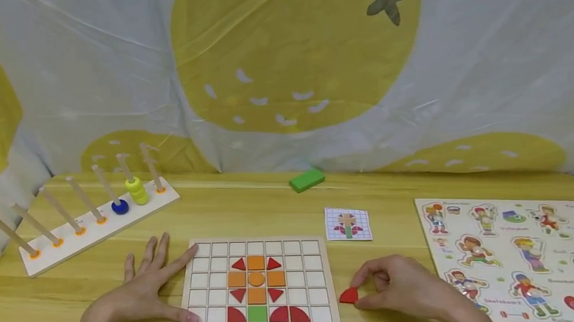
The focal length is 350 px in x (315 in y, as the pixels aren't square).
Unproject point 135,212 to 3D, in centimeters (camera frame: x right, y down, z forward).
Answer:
(-27.3, 10.4, 59.0)

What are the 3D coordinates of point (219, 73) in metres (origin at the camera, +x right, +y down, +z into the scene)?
(-0.097, -0.138, 0.497)

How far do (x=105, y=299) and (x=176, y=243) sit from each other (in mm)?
164

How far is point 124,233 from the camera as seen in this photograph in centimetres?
56.1

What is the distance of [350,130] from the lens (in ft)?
2.002

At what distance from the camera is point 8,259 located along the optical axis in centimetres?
51.5

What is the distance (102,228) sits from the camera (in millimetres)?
563

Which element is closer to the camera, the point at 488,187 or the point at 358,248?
the point at 358,248

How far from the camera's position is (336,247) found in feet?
1.854

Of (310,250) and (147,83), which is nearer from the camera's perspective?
(147,83)

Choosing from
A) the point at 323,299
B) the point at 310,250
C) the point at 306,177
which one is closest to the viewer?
the point at 323,299

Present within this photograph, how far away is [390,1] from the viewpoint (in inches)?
18.13

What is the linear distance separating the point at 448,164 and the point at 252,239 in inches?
14.30

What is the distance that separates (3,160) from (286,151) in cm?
51.1

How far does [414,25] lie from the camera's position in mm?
496

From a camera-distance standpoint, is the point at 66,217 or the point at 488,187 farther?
the point at 488,187

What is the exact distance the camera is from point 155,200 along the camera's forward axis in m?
0.608

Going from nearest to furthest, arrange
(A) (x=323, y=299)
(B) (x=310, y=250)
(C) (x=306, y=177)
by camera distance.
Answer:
1. (A) (x=323, y=299)
2. (B) (x=310, y=250)
3. (C) (x=306, y=177)

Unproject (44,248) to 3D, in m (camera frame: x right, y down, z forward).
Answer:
(-0.409, 0.164, 0.520)

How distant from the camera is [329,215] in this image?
24.06 inches

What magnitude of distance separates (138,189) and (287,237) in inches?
10.86

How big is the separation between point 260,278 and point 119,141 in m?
0.368

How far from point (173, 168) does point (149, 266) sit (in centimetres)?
23.2
